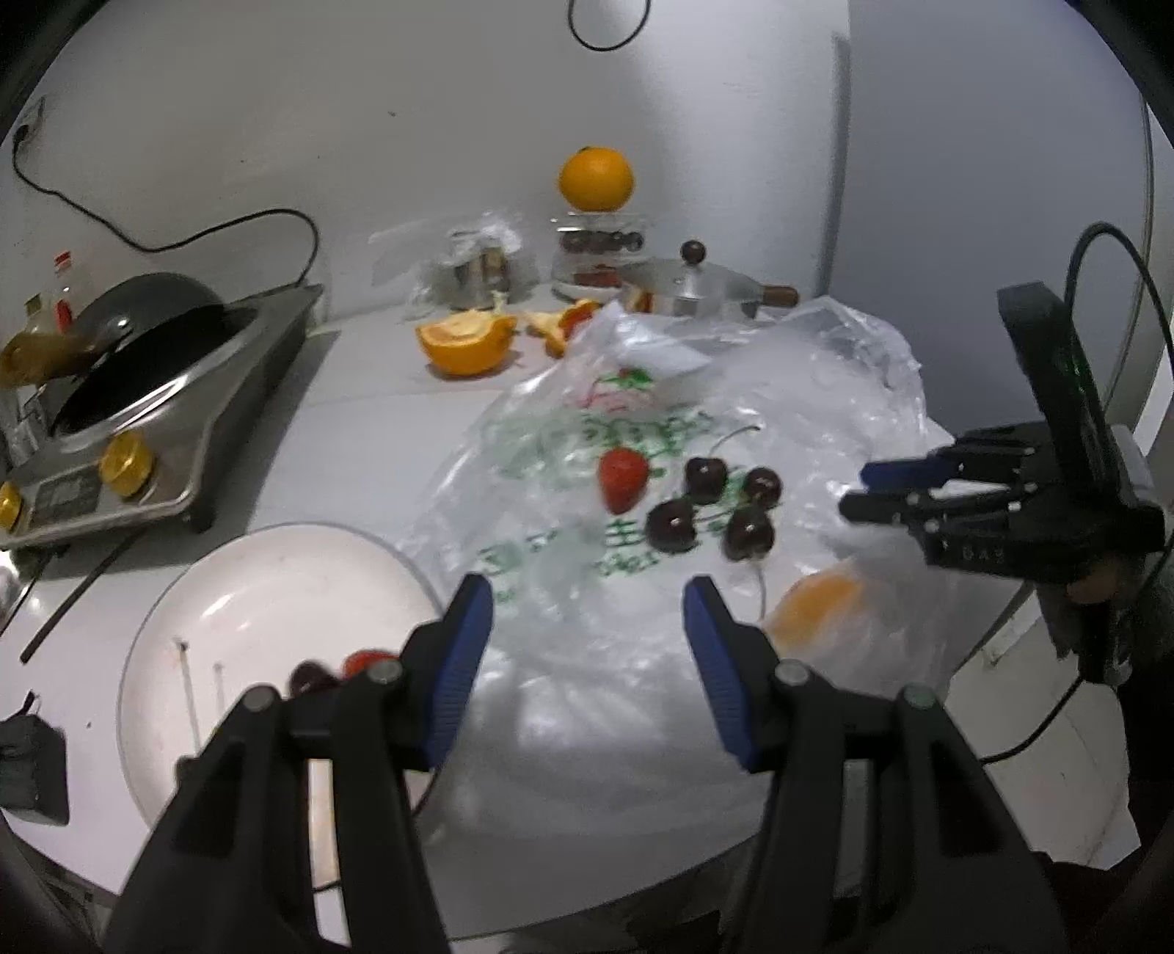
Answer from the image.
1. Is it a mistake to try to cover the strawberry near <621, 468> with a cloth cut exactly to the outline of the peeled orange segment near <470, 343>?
No.
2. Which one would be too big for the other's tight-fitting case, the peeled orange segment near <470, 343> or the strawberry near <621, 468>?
The peeled orange segment.
